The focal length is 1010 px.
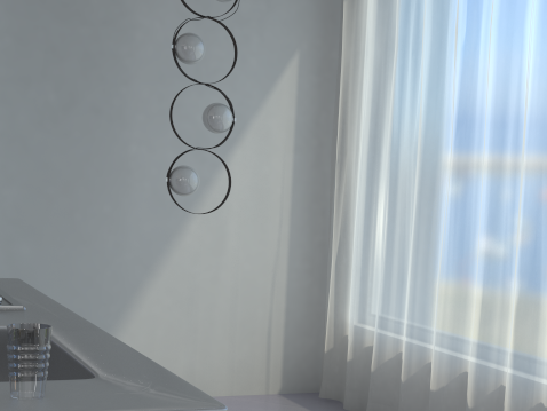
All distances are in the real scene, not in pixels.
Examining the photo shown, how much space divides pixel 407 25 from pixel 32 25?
2.03 meters

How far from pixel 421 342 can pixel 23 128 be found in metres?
2.46

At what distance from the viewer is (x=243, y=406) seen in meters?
5.96

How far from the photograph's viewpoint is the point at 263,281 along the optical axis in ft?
20.8

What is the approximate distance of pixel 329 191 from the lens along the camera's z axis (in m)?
6.48

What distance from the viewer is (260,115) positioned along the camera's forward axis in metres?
6.29

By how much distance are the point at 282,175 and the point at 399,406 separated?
1.74m

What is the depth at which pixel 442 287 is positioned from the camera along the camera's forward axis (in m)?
5.01

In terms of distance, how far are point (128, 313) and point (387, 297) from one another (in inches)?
60.8

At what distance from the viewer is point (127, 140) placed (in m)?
5.99

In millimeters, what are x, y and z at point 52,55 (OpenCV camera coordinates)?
(-1197, -809, 5819)

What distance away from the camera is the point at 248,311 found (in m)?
6.30

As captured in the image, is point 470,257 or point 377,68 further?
point 377,68

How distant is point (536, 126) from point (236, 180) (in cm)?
233

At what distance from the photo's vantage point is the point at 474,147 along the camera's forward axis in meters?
4.90

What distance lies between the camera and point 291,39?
250 inches

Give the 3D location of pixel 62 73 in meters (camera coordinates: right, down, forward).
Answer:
(-1.15, -0.71, 5.84)

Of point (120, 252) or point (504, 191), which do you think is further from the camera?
point (120, 252)

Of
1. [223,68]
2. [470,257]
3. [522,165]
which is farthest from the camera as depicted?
[223,68]

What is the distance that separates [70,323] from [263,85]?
3823mm

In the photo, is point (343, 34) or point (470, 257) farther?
point (343, 34)

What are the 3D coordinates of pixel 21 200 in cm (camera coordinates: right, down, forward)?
(-137, -2, 578)

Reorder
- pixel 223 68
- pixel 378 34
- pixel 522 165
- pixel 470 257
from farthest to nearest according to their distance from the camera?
pixel 223 68 > pixel 378 34 > pixel 470 257 > pixel 522 165
